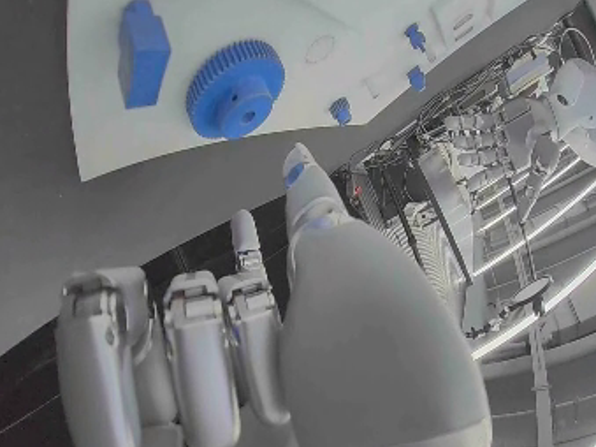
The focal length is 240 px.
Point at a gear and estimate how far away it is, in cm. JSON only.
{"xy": [238, 88], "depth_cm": 10.8}
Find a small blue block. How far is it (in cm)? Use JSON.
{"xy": [141, 51], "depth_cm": 4.9}
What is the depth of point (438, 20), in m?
0.155
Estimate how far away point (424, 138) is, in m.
0.694
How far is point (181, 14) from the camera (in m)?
0.067
